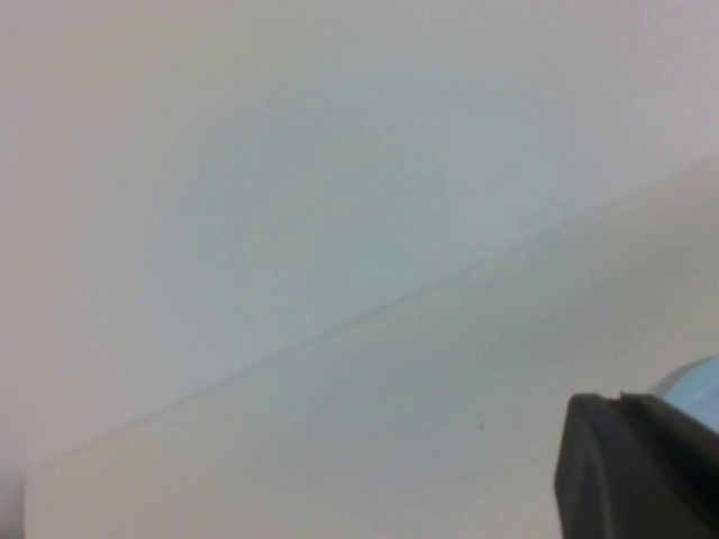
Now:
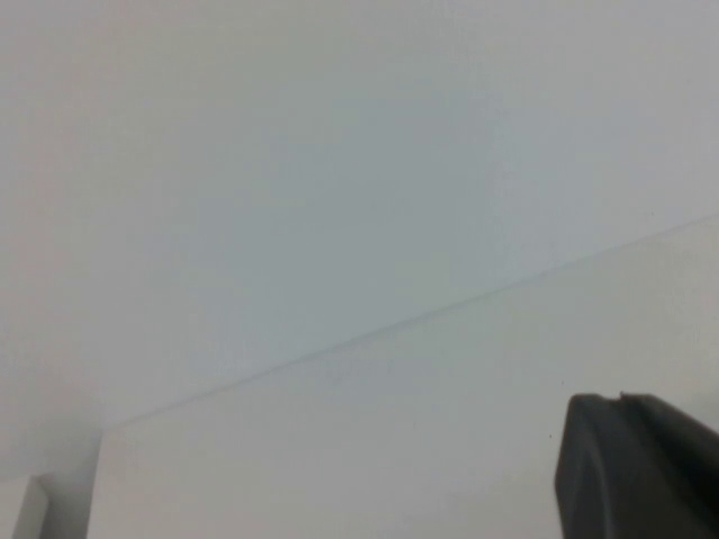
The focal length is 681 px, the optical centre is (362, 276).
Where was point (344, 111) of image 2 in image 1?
[246, 152]
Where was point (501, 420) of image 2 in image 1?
[421, 442]
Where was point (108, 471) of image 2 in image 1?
[37, 521]
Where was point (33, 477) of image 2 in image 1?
out of view
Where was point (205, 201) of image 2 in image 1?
[108, 252]
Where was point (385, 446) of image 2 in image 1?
[315, 477]
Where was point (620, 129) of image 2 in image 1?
[513, 145]
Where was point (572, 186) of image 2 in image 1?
[471, 200]
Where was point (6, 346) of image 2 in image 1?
out of view
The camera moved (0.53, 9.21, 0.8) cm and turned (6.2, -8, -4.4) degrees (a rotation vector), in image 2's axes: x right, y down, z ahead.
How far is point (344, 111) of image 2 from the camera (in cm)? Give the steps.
Same point in image 1: (246, 152)
Lens distortion: small
With the camera's turn undone = (246, 152) rotated by (-6.2, 8, 4.4) degrees = (350, 223)
Shift in y = 223 - 111 = 112 px
Pixels from centre = 223 - 276 = -53 px
Depth = (focal length * move down - pixels from centre * move ahead) / shift = (681 * 9.21 - (-53) * 0.8) / 112 = (6272.01 - (-42.4)) / 112 = 6314.41 / 112 = 56.4 cm
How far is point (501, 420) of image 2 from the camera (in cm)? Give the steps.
Same point in image 1: (421, 442)
Lens distortion: small
With the camera's turn undone = (421, 442) rotated by (-6.2, 8, 4.4) degrees = (506, 535)
Shift in y = 535 - 420 = 115 px
Pixels from centre = 535 - 276 = 259 px
Depth = (focal length * move down - pixels from centre * move ahead) / shift = (681 * 9.21 - 259 * 0.8) / 115 = (6272.01 - 207.2) / 115 = 6064.81 / 115 = 52.7 cm
